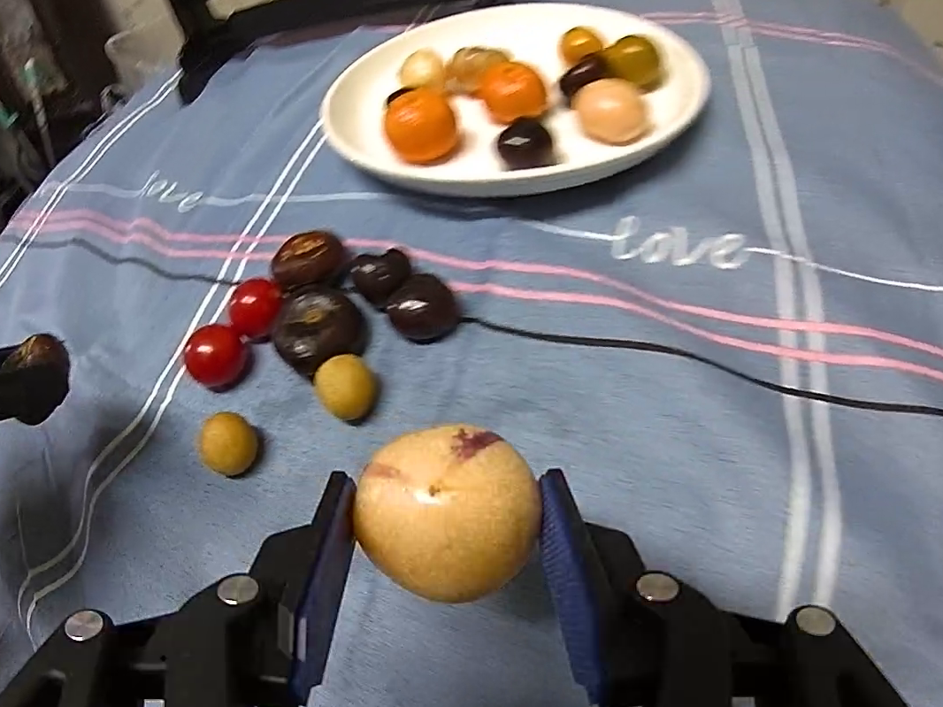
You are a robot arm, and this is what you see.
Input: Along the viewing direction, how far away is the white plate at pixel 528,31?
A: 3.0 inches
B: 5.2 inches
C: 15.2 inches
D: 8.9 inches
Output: C
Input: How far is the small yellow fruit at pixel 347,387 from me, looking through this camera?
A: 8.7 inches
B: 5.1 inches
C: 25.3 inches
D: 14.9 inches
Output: A
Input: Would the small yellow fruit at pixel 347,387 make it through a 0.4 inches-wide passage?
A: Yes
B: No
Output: B
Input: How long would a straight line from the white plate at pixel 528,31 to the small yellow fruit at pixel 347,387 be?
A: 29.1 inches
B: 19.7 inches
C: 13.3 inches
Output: C
